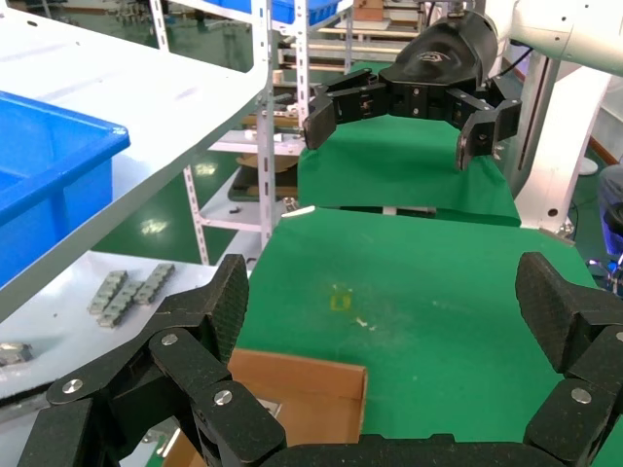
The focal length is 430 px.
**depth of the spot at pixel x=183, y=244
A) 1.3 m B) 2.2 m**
B

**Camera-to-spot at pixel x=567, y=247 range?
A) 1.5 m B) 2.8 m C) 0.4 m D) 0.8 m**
D

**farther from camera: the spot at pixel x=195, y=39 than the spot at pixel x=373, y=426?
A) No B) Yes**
B

